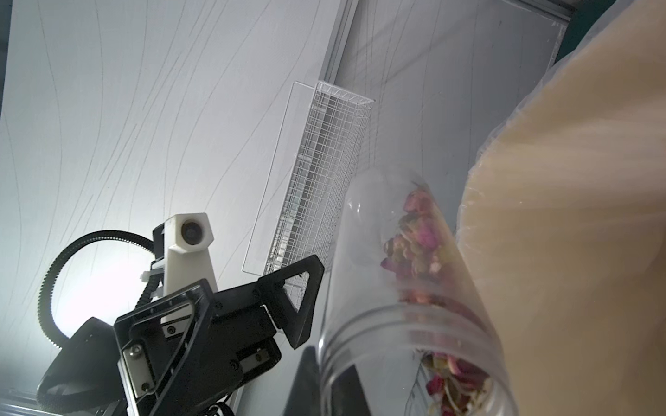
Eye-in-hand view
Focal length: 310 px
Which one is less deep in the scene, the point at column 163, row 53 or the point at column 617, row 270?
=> The point at column 617, row 270.
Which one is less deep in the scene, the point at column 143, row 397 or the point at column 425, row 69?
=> The point at column 143, row 397.
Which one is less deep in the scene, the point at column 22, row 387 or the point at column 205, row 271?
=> The point at column 205, row 271.
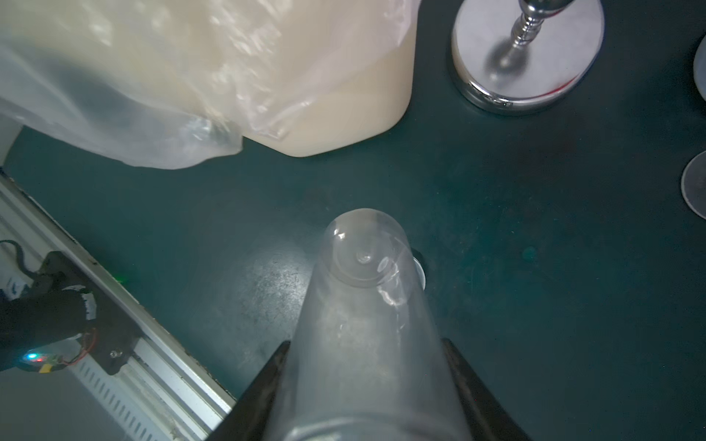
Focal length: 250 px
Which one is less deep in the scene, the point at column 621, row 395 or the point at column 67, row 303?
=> The point at column 621, row 395.
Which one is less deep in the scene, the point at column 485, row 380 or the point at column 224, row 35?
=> The point at column 224, row 35.
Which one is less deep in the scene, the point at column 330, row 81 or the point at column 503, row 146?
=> The point at column 330, row 81.
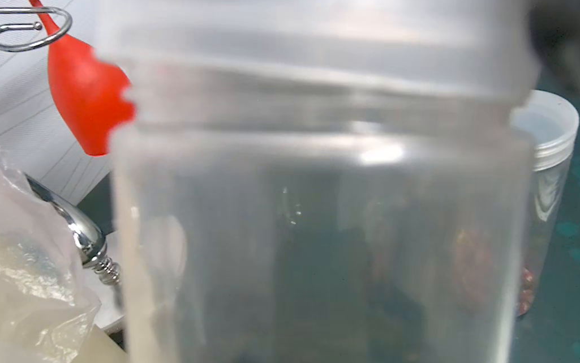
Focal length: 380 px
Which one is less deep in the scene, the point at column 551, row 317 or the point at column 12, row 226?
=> The point at column 12, row 226.
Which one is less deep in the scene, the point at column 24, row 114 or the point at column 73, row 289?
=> The point at column 73, row 289.
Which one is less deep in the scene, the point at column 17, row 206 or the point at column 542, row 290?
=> The point at column 17, row 206.
